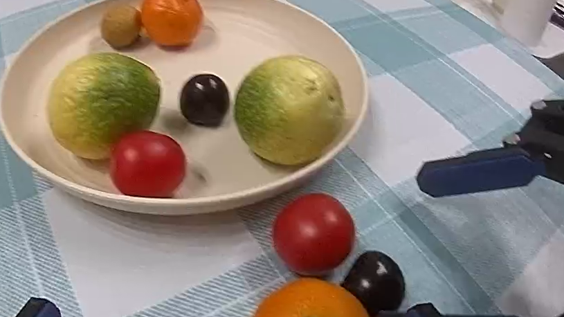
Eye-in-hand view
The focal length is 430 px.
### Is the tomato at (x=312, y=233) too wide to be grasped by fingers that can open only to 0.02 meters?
Yes

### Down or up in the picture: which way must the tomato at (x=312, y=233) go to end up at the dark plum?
Down

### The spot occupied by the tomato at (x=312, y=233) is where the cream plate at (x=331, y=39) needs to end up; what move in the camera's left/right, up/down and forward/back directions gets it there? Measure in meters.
0.033 meters left, 0.105 meters down and 0.094 meters back

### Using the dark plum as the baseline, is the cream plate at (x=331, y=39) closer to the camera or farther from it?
Farther

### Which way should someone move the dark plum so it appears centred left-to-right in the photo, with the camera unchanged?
Left

